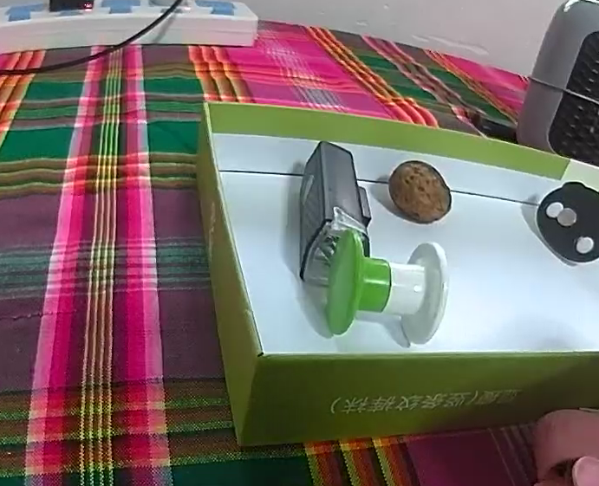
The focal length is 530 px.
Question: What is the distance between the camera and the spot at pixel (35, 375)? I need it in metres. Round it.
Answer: 0.14 metres.

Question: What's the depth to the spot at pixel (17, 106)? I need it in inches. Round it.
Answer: 11 inches.

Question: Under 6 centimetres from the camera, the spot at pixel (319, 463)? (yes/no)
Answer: No.

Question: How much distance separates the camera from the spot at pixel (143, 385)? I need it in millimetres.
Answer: 142 millimetres.

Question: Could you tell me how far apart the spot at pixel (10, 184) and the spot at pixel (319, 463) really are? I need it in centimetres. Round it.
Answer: 18 centimetres.

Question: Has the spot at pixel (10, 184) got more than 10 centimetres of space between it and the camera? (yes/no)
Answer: Yes.

